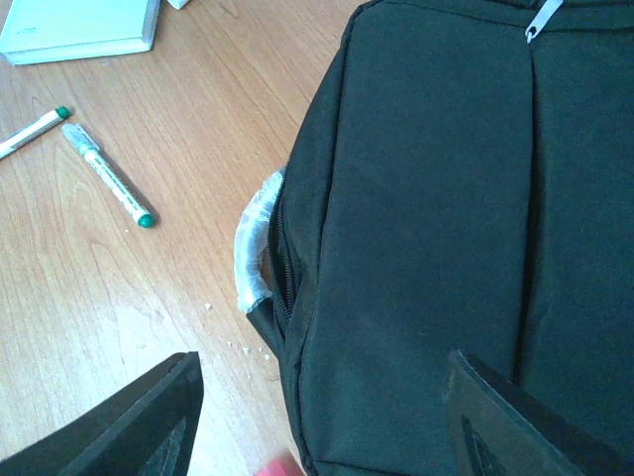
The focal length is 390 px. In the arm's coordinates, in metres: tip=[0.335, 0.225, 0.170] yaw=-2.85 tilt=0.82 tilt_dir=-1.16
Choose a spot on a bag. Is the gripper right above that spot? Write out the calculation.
Bag: pixel (446, 198)
Going straight down, the gripper lands at: (348, 379)
Gap right in the picture ≈ 0.051 m
Gap up in the picture ≈ 0.086 m
Picture right, in the arm's axes = (cos(yaw), sin(yaw)) = (cos(-2.85), sin(-2.85)) = (-0.958, -0.287)
Picture up, in the arm's axes = (-sin(yaw), cos(yaw)) = (0.287, -0.958)
Move = gap right × picture right + gap up × picture up = 0.051 × (-0.958, -0.287) + 0.086 × (0.287, -0.958) = (-0.024, -0.097) m
New position = tip + move = (0.335, 0.225) + (-0.024, -0.097) = (0.311, 0.128) m
Length of the move = √((-0.024)² + (-0.097)²) = 0.100 m
Lined up (within 0.02 m)? 0.100 ≥ 0.02, so no
